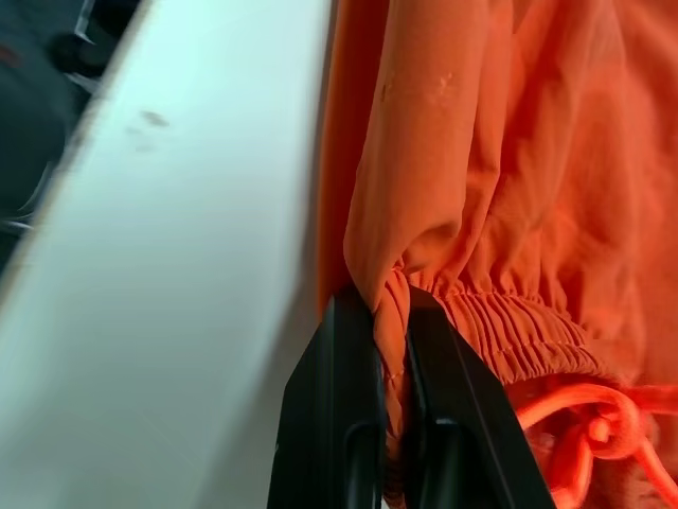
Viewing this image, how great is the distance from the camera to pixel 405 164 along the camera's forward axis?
0.074 meters

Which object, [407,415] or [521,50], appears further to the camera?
[521,50]

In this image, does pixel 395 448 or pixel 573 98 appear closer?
pixel 395 448

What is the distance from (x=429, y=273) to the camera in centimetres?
9.5

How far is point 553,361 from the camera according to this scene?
9.3cm

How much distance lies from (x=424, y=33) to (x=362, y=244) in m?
0.040

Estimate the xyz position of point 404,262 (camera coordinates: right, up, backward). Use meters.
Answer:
(0.013, -0.002, -0.080)

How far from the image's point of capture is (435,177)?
0.244 ft

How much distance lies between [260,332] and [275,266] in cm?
1.6

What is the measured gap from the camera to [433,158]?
0.074m

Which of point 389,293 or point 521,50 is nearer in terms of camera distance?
point 389,293

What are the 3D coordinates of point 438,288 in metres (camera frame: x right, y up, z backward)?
(0.025, -0.008, -0.099)

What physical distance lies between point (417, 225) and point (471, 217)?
0.031 metres

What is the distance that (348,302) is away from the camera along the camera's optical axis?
0.074 m

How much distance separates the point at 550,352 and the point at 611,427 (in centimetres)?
2.4

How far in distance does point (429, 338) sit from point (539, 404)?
0.134 ft

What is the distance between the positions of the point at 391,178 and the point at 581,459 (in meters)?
0.078

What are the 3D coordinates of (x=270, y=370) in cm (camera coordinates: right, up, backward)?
(-1.5, -2.8, -9.9)

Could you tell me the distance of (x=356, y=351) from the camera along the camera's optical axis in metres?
0.064

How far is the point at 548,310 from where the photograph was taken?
10.3cm

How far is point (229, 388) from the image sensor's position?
0.095m
